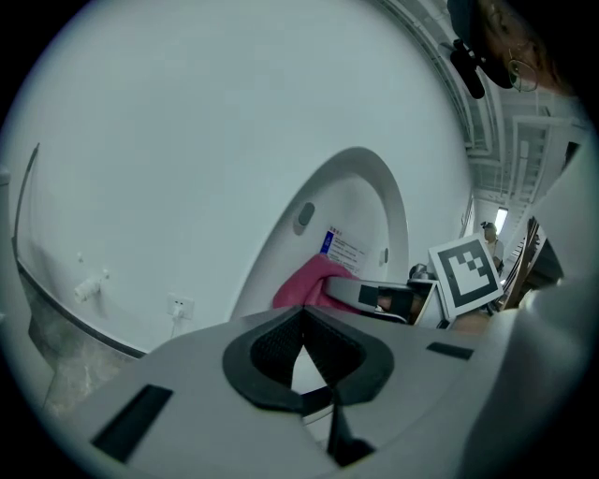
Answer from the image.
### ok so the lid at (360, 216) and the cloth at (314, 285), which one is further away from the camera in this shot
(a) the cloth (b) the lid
(b)

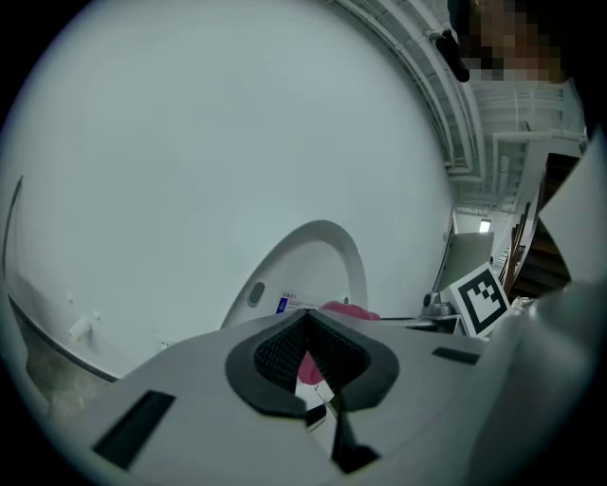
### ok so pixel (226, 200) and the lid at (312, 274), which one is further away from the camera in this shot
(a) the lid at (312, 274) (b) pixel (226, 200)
(a)

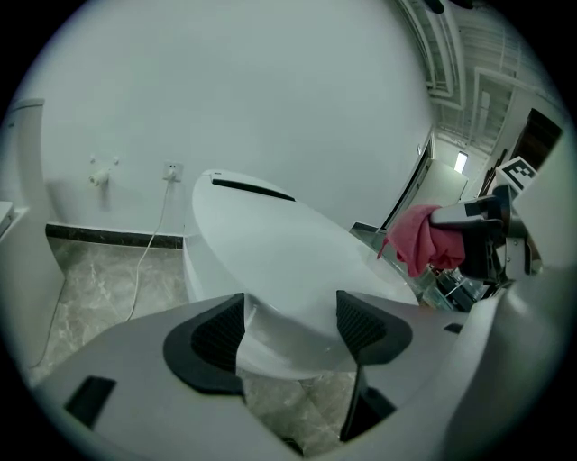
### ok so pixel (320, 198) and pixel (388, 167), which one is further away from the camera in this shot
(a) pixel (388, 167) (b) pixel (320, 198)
(a)

